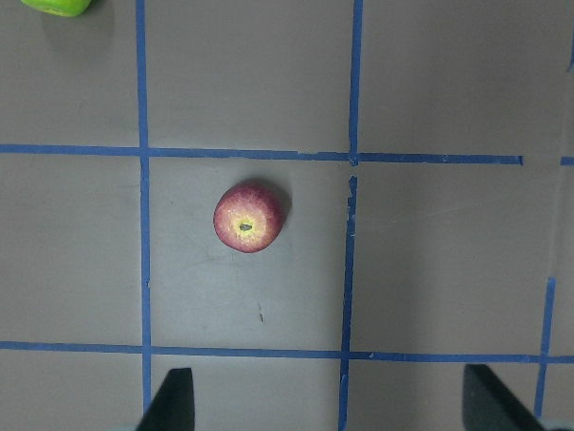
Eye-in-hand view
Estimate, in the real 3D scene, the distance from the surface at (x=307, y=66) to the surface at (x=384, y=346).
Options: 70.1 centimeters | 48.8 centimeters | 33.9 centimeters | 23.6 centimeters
33.9 centimeters
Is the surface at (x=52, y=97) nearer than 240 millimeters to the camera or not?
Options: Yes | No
No
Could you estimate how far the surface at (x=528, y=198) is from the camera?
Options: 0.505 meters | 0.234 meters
0.505 meters
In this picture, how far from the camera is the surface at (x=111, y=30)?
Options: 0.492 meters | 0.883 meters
0.492 meters
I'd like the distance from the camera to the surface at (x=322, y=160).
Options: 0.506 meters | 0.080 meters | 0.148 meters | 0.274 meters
0.506 meters
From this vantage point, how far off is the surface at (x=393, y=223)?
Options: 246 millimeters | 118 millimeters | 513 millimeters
513 millimeters
